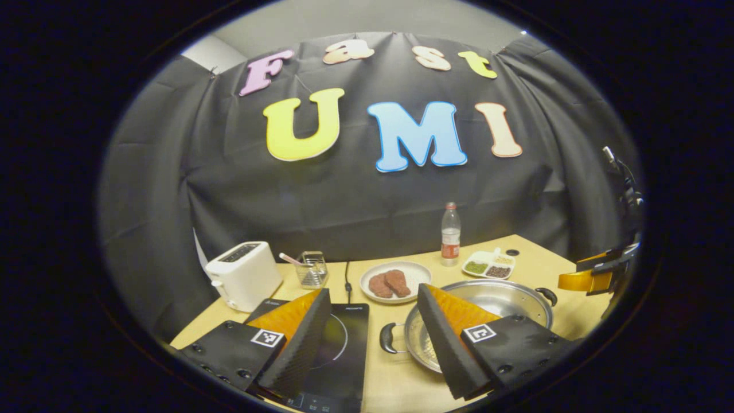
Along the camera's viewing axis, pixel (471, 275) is 466 millimeters out.
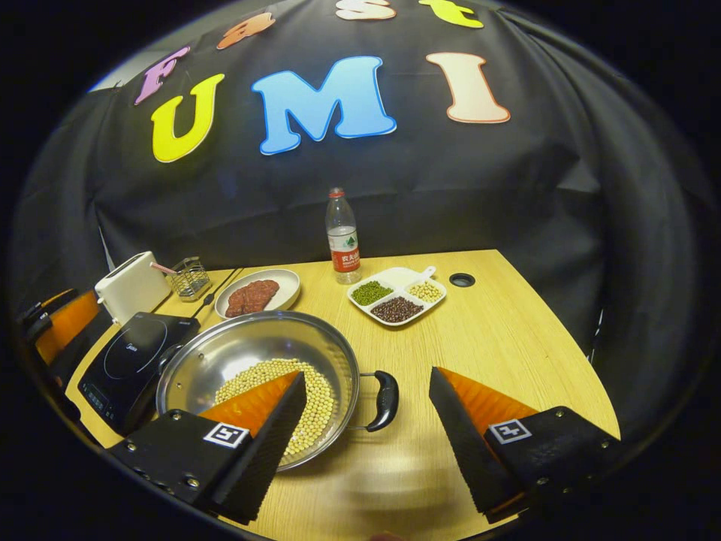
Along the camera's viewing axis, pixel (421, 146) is 481 millimeters out.
